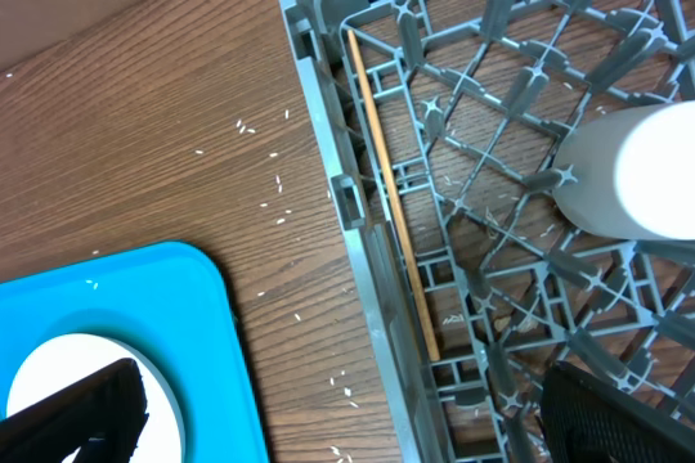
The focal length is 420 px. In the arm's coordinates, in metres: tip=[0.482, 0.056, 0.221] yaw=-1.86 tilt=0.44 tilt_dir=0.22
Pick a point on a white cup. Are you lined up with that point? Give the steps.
White cup: pixel (667, 167)
Going straight down, the gripper lands at: (407, 266)
Gap right in the picture ≈ 0.112 m
Gap up in the picture ≈ 0.058 m
Picture right, in the arm's axes = (cos(yaw), sin(yaw)) = (cos(-1.86), sin(-1.86)) = (-0.285, -0.958)
Picture up, in the arm's axes = (-sin(yaw), cos(yaw)) = (0.958, -0.285)
Move = gap right × picture right + gap up × picture up = 0.112 × (-0.285, -0.958) + 0.058 × (0.958, -0.285) = (0.024, -0.124) m
Goal = tip + move = (0.482, 0.056) + (0.024, -0.124) = (0.506, -0.068) m
Distance to move = √(0.024² + (-0.124)²) = 0.126 m
Lined up (within 0.02 m)? 0.126 ≥ 0.02, so no
